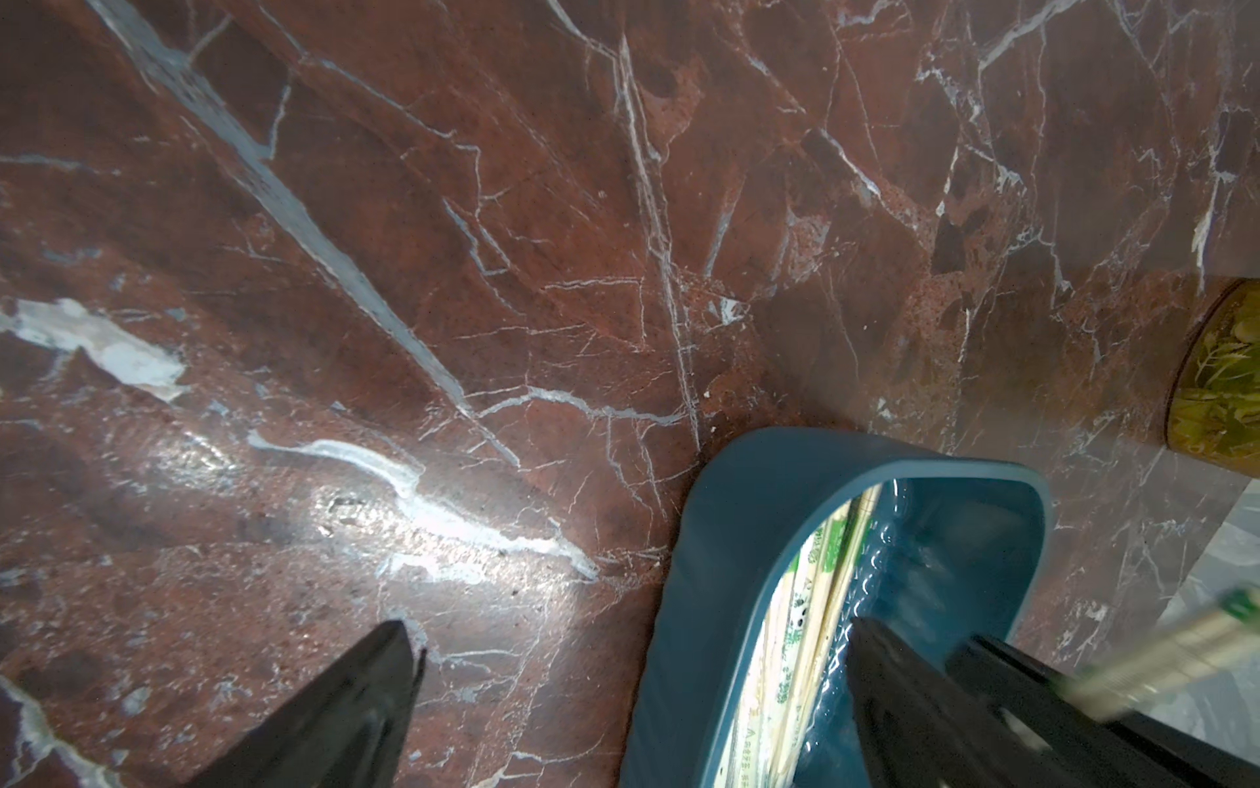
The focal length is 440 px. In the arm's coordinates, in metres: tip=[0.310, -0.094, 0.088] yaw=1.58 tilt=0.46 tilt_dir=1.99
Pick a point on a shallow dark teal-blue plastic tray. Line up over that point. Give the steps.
Shallow dark teal-blue plastic tray: pixel (708, 581)
Spot straight below the gripper: (540, 479)
Offset right in the image ≈ 0.051 m
Offset up in the image ≈ -0.031 m
Image right, in the arm's axes = (cos(yaw), sin(yaw)) = (cos(1.58), sin(1.58)) = (-0.009, 1.000)
Image up, in the arm's axes = (-sin(yaw), cos(yaw)) = (-1.000, -0.009)
Move = offset right × image right + offset up × image up = 0.051 × (-0.009, 1.000) + (-0.031) × (-1.000, -0.009) = (0.031, 0.051) m
New position = tip + move = (0.310, -0.094) + (0.031, 0.051) = (0.341, -0.043) m
Length of the move = √(0.031² + 0.051²) = 0.060 m
Lined up already (within 0.02 m)? 0.060 ≥ 0.02, so no
